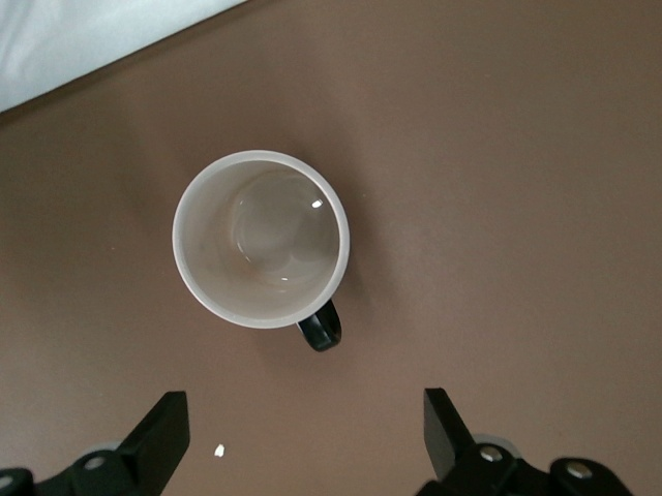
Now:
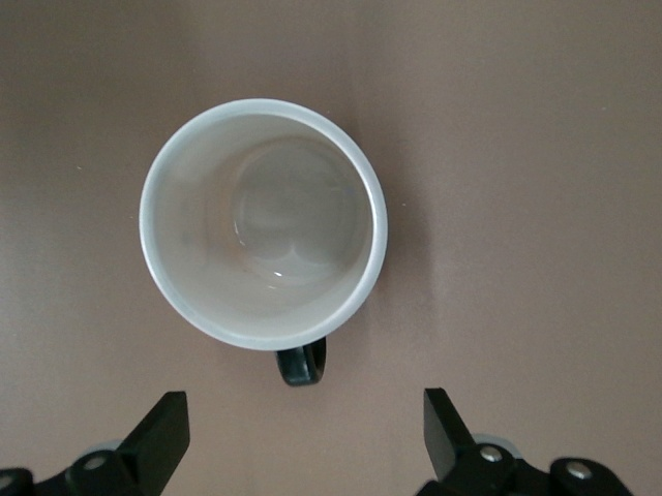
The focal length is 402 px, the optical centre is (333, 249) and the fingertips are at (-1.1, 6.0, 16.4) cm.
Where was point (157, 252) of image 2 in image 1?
[194, 281]
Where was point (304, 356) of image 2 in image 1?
[322, 327]
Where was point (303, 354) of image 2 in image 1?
[321, 326]
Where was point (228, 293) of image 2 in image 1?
[251, 299]
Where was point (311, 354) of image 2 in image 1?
[328, 325]
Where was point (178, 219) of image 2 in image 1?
[200, 255]
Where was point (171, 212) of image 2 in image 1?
[194, 250]
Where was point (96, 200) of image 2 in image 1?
[132, 267]
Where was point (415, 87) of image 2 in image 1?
[342, 106]
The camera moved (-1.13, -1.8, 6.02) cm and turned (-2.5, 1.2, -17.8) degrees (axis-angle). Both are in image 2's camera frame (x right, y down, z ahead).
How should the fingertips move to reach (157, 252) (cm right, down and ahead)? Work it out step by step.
Match in image 1: (194, 281)
Lens distortion: small
Without the rotation = (194, 281) rotated by (2.5, -1.2, 17.8) degrees = (184, 218)
Disparity in y = 218 − 252 = -34 px
Pixels from centre = 218 − 249 = -31 px
Depth = (focal length × move down − pixels from centre × move ahead) / disparity = (402 × (-1.8) − (-31) × 6.02) / (-34) = (-723.6 − (-186.62)) / (-34) = -536.98 / (-34) = 15.8 cm
Right of the camera = (x − centre x) × depth / focal length = (157 − 333) × 15.8 / 402 = -6.9 cm
Down from the camera = (y − centre y) × depth / focal length = (252 − 249) × 15.8 / 402 = 0.1 cm
Offset = (right, down, depth) − fingertips = (-6.9, 0.1, 15.8) − (-1.1, 6.0, 16.4) = (-5.8, -5.9, -0.6) cm
If I closed now, would that point be between the fingertips? no
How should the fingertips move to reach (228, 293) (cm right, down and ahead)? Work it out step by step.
Match in image 1: (251, 299)
Lens distortion: small
Without the rotation = (251, 299) rotated by (2.5, -1.2, 17.8) degrees = (234, 253)
Disparity in y = 253 − 293 = -40 px
Pixels from centre = 253 − 249 = 4 px
Depth = (focal length × move down − pixels from centre × move ahead) / disparity = (402 × (-1.8) − 4 × 6.02) / (-40) = (-723.6 − 24.08) / (-40) = -747.68 / (-40) = 18.7 cm
Right of the camera = (x − centre x) × depth / focal length = (228 − 333) × 18.7 / 402 = -4.9 cm
Down from the camera = (y − centre y) × depth / focal length = (293 − 249) × 18.7 / 402 = 2.0 cm
Offset = (right, down, depth) − fingertips = (-4.9, 2.0, 18.7) − (-1.1, 6.0, 16.4) = (-3.8, -4.0, 2.3) cm
If I closed now, would that point be between the fingertips? no
